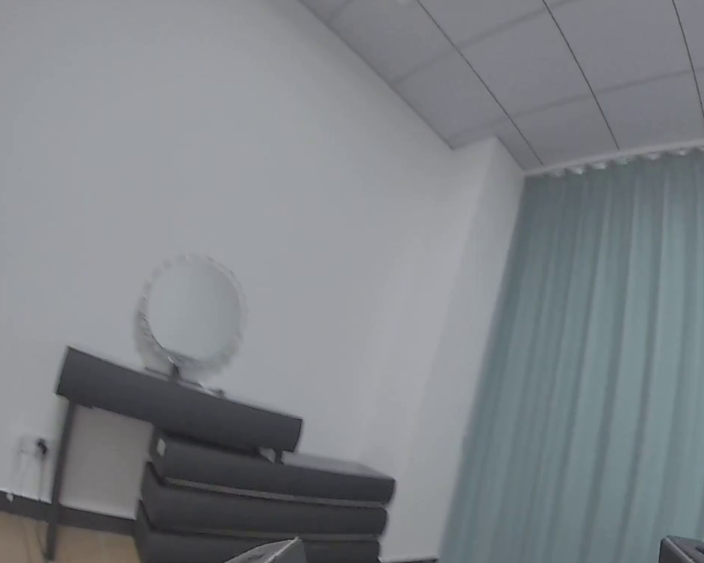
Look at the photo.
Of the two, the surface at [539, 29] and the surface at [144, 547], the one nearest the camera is the surface at [144, 547].
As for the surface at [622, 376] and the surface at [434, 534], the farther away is the surface at [434, 534].
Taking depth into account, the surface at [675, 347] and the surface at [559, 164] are 1.7 m apart.
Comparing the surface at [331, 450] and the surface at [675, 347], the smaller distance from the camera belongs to the surface at [675, 347].
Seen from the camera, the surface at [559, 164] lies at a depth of 2.6 m.
